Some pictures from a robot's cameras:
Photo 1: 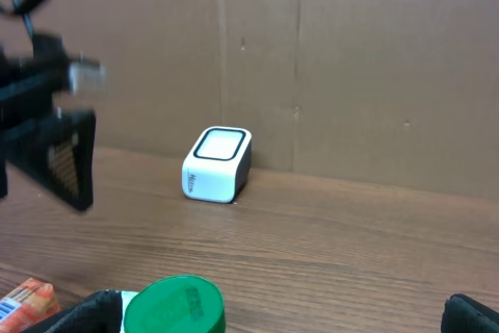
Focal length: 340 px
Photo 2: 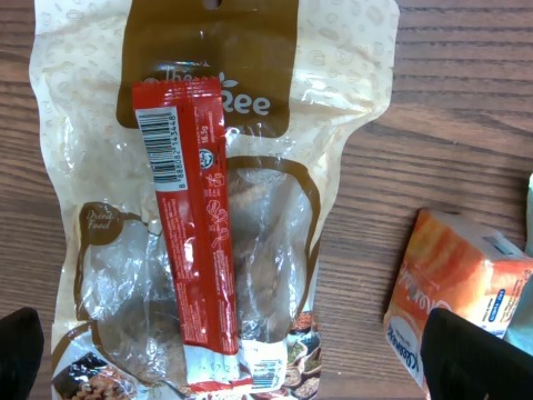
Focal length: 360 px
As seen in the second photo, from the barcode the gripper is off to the right.
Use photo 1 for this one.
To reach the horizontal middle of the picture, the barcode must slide right.
